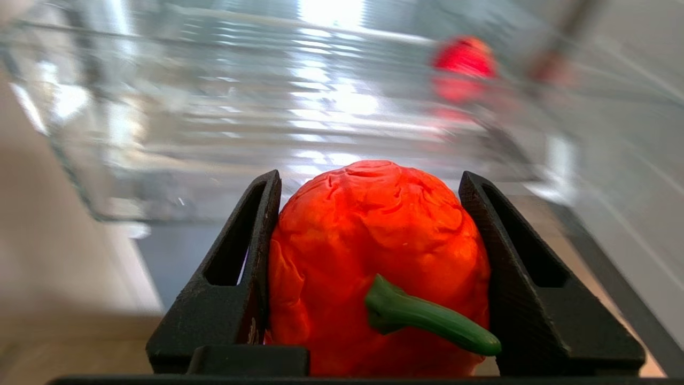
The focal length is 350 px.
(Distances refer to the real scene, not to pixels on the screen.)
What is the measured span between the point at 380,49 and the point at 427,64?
2.90 inches

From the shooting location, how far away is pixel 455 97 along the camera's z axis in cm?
51.2

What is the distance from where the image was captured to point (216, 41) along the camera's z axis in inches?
17.49

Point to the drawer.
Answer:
(80, 177)

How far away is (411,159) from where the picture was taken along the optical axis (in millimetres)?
486

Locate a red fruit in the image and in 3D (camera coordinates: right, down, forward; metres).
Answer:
[464,58], at (0.162, -0.181, 0.456)

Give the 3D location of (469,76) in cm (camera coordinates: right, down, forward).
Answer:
(17.4, -16.1, 46.8)

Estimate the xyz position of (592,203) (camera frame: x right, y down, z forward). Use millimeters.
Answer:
(269, 11, 367)

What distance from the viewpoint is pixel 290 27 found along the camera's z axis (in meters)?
0.477

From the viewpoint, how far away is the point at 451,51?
0.466 meters

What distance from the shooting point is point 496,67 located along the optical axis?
47.7 cm

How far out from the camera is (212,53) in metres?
0.442

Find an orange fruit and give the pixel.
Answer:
(374,251)

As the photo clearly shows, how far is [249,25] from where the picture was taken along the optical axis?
457 mm
